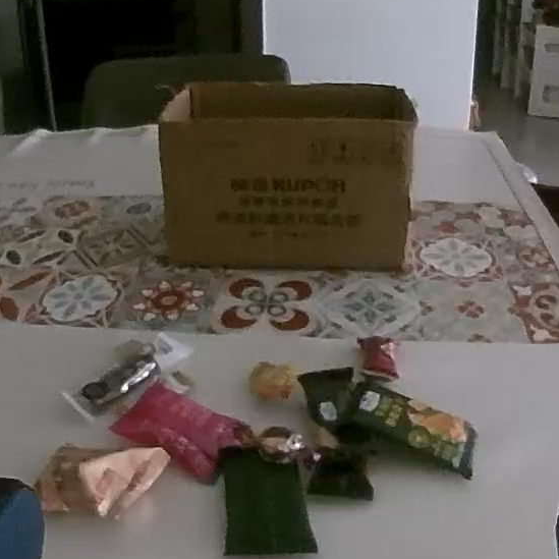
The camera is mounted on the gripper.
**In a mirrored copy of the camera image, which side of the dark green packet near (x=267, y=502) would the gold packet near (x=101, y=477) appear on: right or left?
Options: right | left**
right

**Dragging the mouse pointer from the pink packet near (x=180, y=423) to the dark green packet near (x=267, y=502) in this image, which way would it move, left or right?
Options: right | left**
right

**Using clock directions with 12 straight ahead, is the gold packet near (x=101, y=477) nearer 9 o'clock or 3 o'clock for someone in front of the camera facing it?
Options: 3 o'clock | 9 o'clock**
3 o'clock

